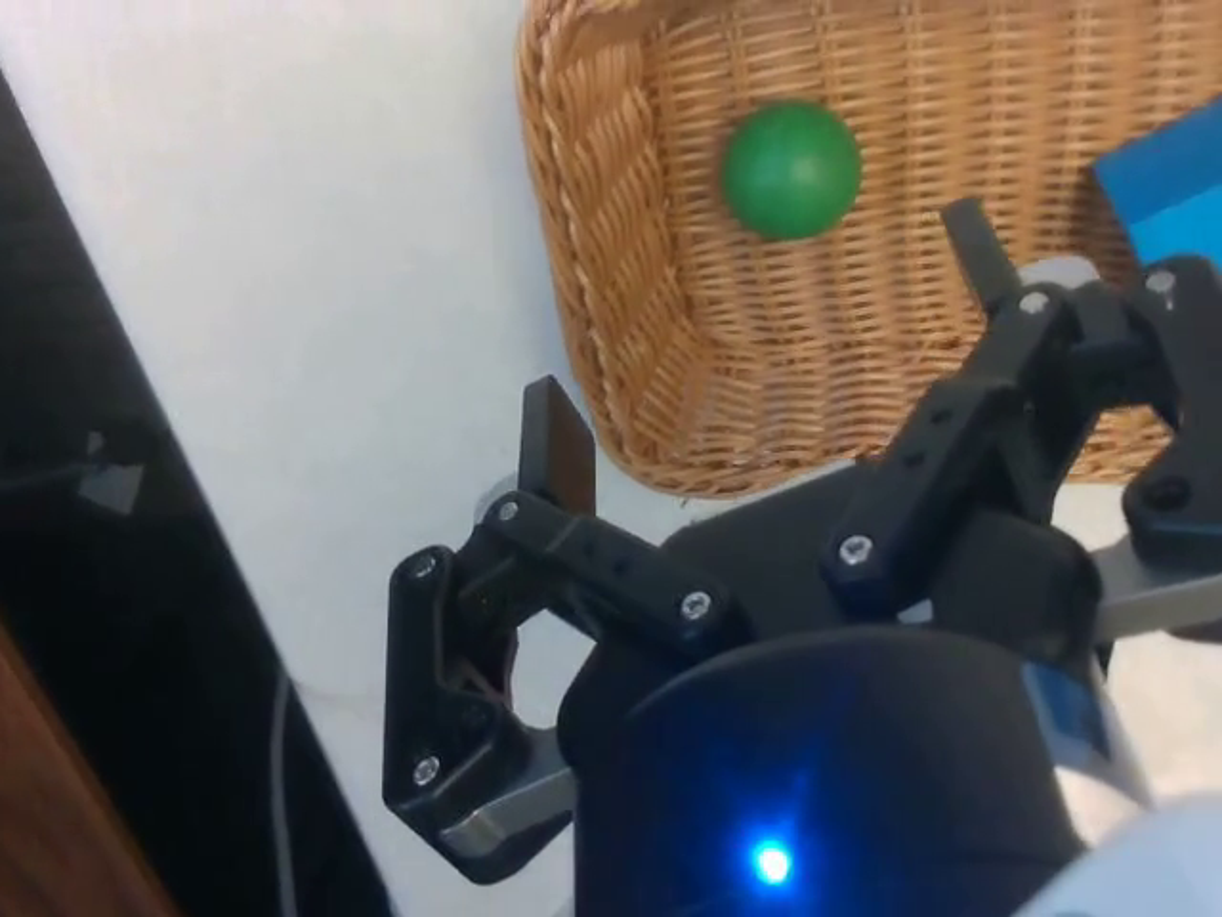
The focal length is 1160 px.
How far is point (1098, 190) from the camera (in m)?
0.388
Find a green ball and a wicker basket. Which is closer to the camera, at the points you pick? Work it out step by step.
Green ball: pixel (789, 169), depth ≈ 36.2 cm
Wicker basket: pixel (631, 289), depth ≈ 40.8 cm
Depths: 36.2 < 40.8
Answer: green ball
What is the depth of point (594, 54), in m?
0.357
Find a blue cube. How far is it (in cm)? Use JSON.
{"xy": [1177, 172], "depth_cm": 34.7}
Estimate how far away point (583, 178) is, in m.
0.367
